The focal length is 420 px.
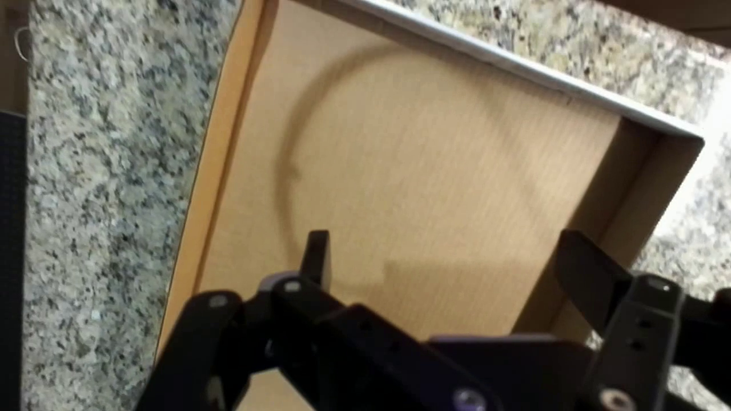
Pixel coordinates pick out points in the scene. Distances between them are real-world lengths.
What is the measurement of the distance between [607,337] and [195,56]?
0.317 meters

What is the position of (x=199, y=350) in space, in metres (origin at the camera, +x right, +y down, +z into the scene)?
(-0.037, 0.031, 0.091)

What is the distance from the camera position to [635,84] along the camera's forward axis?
13.20 inches

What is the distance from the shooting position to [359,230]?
0.344 metres

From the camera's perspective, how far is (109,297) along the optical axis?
1.224ft

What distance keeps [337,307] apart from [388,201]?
0.764 ft

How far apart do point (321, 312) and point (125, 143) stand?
299 millimetres

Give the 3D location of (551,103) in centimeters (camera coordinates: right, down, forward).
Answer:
(13.8, -7.8, 31.6)

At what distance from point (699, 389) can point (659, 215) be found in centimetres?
22.6

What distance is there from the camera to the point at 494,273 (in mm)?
359

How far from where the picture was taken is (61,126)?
32.5 centimetres

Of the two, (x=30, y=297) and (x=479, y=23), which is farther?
(x=30, y=297)

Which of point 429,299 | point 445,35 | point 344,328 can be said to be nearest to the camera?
point 344,328

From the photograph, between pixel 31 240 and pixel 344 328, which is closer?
pixel 344 328

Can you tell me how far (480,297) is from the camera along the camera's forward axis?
367 millimetres

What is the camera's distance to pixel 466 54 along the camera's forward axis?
305mm

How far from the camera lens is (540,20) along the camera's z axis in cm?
31.6

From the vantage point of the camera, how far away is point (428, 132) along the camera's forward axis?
1.050 feet

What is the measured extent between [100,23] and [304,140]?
0.548 feet

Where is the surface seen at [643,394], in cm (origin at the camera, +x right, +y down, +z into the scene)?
(4.6, 3.2, 7.1)

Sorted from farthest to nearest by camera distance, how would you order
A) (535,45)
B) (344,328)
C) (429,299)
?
(429,299) → (535,45) → (344,328)

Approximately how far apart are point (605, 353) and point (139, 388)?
44.3 cm

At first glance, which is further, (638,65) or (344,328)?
(638,65)
